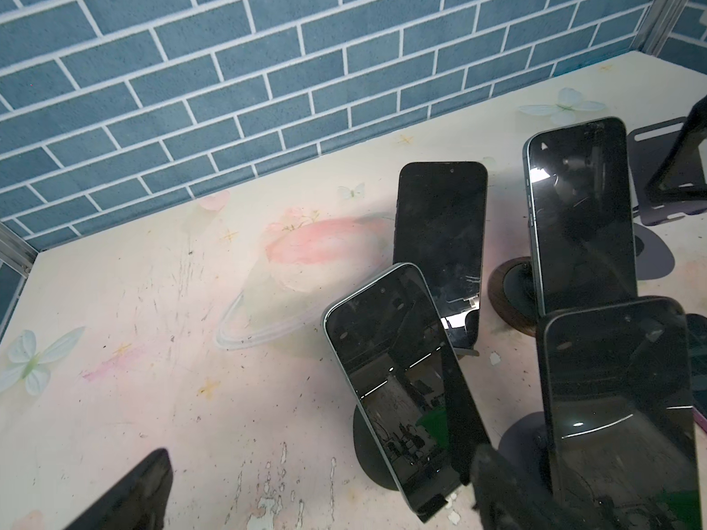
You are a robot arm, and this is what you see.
Operator: If the gripper swept sideways toward the black phone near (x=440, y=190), which of its sides, right or left, would the gripper reach first, as seen from the camera?
a. left b. right
Robot: a
Operator: In a selfie-style mirrored version of this photo, is the dark round stand near (x=509, y=282) on the left side?
a. yes b. no
Robot: a
Operator: Relative to the gripper in the camera image, which side does the black phone leave unoccupied, left or right?
a. right b. left
Robot: b
